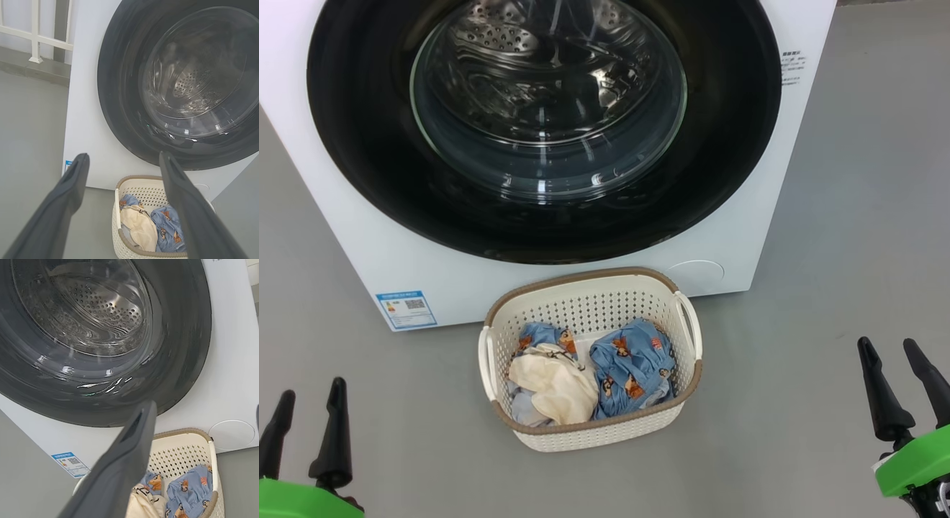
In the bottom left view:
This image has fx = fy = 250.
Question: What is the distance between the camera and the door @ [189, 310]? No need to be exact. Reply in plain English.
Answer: I'd estimate 0.34 m.

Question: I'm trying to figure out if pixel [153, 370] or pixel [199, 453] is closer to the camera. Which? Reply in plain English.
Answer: It looks like pixel [153, 370] is nearer.

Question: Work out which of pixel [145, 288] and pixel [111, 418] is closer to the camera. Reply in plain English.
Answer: Going with pixel [145, 288].

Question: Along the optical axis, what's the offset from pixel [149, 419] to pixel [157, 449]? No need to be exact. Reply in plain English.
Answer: About 0.49 m further away.

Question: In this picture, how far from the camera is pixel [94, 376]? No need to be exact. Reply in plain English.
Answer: 0.53 m from the camera.

